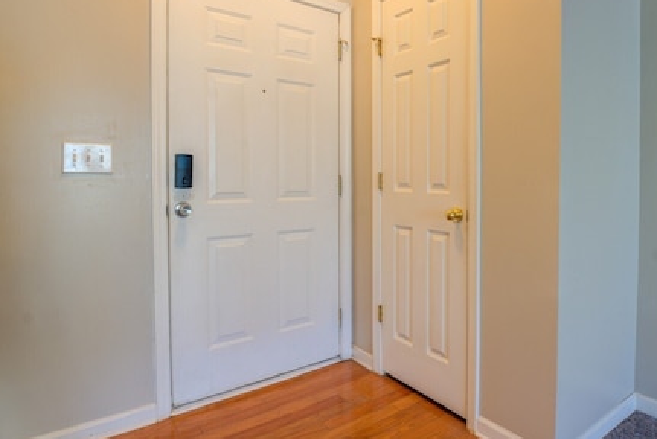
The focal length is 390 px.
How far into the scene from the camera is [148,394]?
2003mm

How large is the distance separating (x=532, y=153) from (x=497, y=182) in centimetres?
19

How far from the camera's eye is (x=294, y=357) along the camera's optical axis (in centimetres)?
235

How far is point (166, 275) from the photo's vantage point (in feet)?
6.48

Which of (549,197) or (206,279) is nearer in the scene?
(549,197)

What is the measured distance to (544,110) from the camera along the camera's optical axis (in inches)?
51.8

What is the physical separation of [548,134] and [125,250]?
71.2 inches

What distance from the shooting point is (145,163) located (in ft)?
6.16

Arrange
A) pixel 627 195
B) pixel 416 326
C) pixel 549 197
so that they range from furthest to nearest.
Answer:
pixel 416 326, pixel 627 195, pixel 549 197

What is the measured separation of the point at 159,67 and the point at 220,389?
1569mm

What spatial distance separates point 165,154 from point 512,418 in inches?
73.3

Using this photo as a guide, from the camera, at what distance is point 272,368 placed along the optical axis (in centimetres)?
229

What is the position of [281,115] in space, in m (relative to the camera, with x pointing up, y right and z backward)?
(0.57, -0.24, -2.14)

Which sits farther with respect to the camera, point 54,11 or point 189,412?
point 189,412

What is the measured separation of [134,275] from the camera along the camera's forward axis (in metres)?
1.92

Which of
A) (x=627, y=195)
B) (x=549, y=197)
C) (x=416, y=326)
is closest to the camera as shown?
(x=549, y=197)

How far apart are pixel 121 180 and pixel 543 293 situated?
179cm

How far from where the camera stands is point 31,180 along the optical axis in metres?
1.72

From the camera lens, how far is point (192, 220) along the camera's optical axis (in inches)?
79.0

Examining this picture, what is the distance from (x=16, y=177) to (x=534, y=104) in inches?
78.1

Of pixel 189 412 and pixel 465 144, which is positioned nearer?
pixel 465 144

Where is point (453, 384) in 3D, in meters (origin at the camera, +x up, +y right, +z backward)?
(-0.76, 0.59, -1.84)

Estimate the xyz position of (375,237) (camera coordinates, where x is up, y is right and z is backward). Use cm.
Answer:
(-9, 28, -223)
